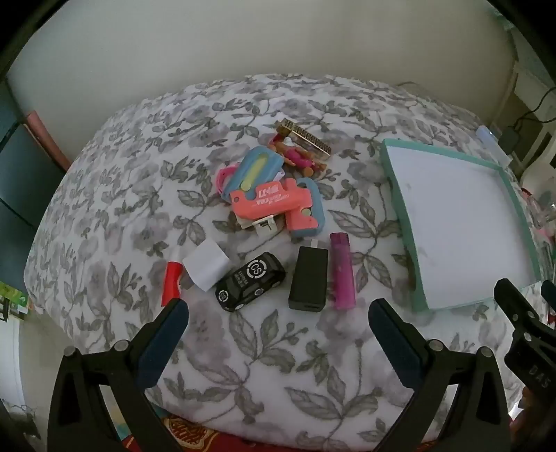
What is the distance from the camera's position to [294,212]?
22.3 cm

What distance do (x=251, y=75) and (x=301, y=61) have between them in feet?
0.46

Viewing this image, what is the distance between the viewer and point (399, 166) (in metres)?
0.26

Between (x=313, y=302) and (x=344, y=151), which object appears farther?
(x=344, y=151)

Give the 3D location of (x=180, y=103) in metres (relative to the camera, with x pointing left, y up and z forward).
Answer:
(0.249, 0.348, 0.429)

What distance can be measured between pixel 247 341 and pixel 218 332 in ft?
0.10

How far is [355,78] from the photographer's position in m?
0.40

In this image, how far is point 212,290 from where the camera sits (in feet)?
0.71

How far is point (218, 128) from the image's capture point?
33.8 centimetres

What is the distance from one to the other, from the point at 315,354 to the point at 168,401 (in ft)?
0.56

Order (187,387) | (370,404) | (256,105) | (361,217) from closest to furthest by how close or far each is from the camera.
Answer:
(370,404) → (187,387) → (361,217) → (256,105)

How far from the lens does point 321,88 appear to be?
0.38 metres

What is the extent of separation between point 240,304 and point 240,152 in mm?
220

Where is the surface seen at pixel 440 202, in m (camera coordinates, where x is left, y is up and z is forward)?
(-0.225, 0.050, 0.229)

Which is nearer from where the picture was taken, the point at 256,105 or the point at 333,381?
the point at 333,381

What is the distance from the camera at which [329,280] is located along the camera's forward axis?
209 millimetres

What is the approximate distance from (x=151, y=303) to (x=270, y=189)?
19.0 centimetres

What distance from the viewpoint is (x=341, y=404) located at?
15.1 centimetres

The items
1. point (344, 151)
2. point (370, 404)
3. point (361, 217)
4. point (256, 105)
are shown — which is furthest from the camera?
point (256, 105)

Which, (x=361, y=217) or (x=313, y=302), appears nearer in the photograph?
(x=313, y=302)

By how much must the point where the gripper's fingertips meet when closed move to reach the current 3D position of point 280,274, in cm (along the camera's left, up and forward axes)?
(-0.4, 0.1, 7.2)

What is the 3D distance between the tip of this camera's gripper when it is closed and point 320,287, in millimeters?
53

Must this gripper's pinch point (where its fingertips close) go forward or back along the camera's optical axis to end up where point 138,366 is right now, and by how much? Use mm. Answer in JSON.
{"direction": "back", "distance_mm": 78}

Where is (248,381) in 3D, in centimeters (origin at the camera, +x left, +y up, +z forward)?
(2.7, -13.7, 17.1)

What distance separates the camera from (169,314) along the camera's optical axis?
0.08 m

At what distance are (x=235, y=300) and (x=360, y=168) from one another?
0.754 feet

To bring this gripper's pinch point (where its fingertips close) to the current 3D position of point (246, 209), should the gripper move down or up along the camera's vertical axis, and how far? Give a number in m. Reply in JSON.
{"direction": "up", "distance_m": 0.063}
